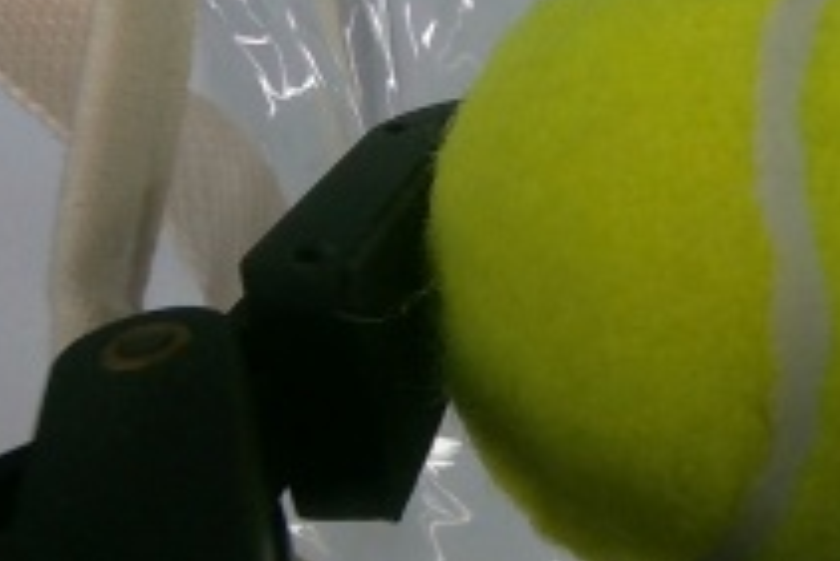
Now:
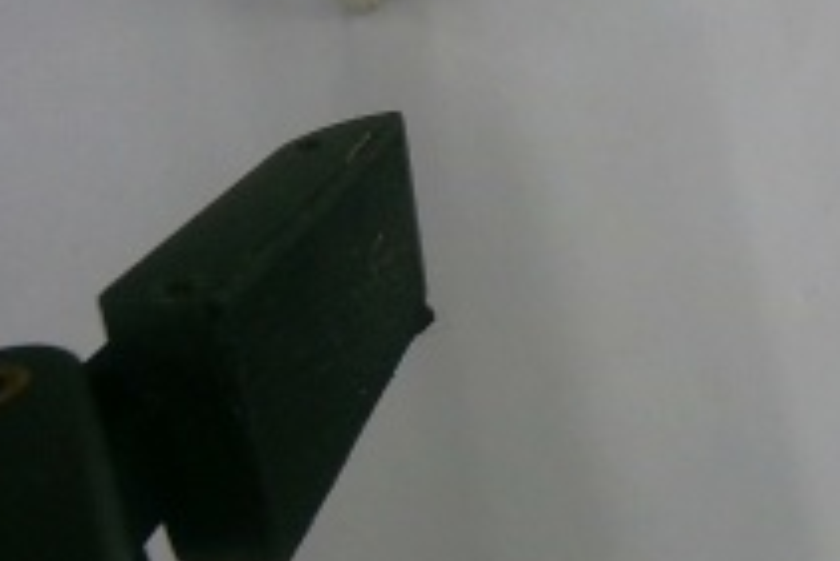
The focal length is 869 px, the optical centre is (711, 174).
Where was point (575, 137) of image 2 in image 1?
hidden
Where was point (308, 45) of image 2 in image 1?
hidden
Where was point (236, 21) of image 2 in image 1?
hidden
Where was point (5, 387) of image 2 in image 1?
on the gripper
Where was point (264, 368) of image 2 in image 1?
on the gripper
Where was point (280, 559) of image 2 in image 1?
on the gripper
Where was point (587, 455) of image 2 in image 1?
out of view
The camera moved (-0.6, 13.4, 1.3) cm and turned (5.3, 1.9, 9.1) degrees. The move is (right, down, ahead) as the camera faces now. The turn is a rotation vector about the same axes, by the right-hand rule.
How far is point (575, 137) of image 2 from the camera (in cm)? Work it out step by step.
Match in image 1: hidden, so can't triangulate
Estimated depth ~ 25.4 cm
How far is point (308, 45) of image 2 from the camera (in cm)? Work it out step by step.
Match in image 1: hidden, so can't triangulate
Estimated depth ~ 25.2 cm
